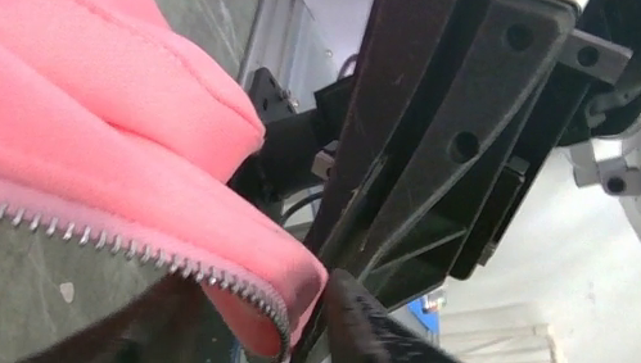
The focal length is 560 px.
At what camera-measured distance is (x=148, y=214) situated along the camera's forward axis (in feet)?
0.341

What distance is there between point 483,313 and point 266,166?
1.494 metres

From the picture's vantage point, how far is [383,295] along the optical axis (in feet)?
0.628

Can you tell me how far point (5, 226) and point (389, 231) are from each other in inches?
7.39

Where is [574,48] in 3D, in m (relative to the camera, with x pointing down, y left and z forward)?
(-0.038, -0.073, 0.167)

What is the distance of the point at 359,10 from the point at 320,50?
0.067 meters

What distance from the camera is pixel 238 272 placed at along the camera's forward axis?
11.5 cm

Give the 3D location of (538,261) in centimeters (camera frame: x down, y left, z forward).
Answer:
(21.4, -57.9, 150.7)

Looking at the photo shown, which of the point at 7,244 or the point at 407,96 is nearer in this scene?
the point at 407,96

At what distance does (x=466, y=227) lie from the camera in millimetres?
195

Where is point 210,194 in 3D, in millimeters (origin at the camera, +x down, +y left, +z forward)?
(3, 24, 118)

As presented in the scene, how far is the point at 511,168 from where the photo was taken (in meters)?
0.187

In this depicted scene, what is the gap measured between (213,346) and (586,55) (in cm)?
28.4

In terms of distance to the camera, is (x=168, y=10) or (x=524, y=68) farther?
(x=168, y=10)

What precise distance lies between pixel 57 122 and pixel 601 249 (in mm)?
1557

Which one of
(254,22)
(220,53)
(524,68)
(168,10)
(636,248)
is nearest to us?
(524,68)

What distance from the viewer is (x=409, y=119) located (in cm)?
17.0

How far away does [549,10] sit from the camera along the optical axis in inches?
6.11

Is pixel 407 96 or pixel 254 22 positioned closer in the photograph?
pixel 407 96

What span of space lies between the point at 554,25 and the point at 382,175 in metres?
0.061

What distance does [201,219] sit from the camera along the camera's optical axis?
4.39 inches

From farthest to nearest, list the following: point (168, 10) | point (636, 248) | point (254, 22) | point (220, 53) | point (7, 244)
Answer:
1. point (636, 248)
2. point (254, 22)
3. point (220, 53)
4. point (168, 10)
5. point (7, 244)

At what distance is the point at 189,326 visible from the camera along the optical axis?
12.4 centimetres
